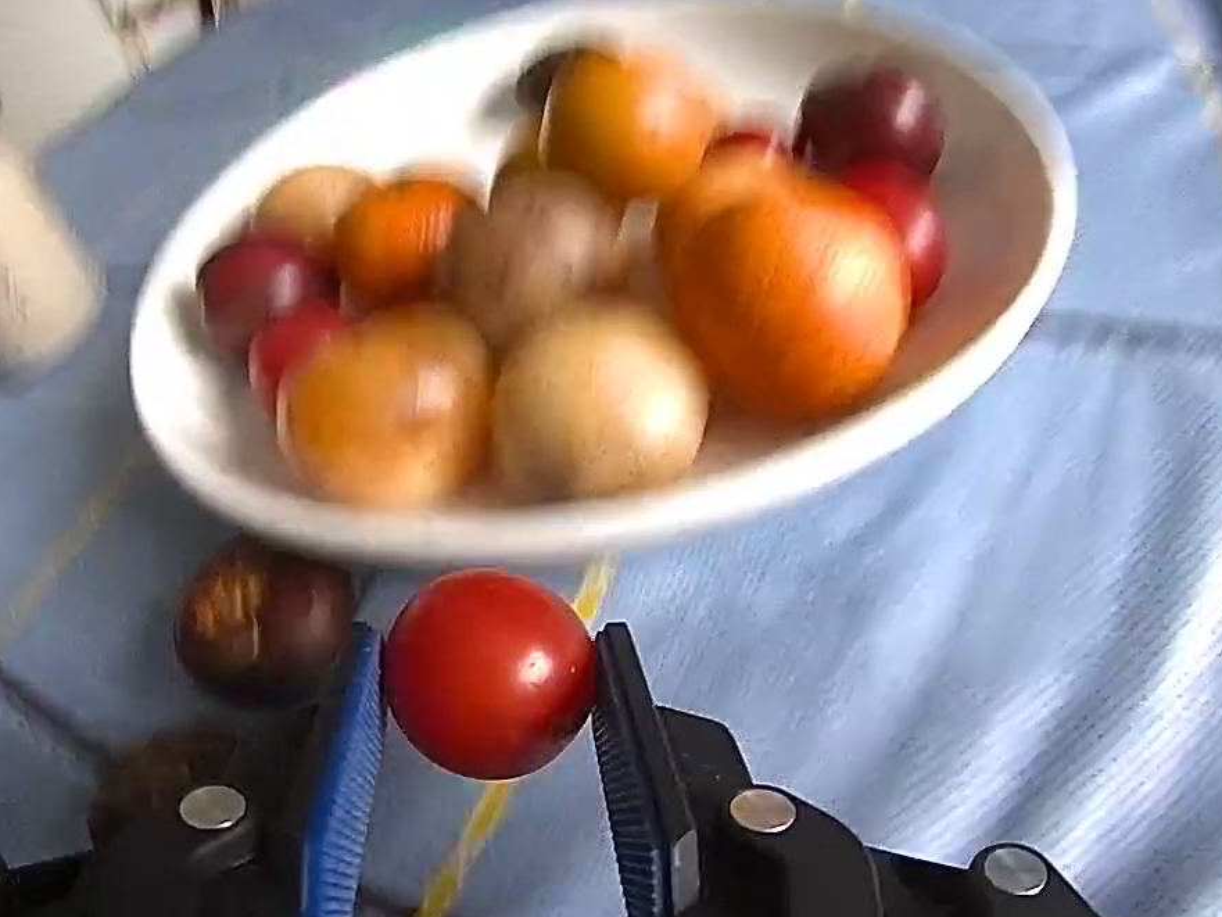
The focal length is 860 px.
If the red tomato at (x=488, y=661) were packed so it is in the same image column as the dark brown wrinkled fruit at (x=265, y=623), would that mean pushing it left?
Yes.
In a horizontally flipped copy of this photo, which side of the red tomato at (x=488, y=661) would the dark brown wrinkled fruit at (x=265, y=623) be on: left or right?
Right.
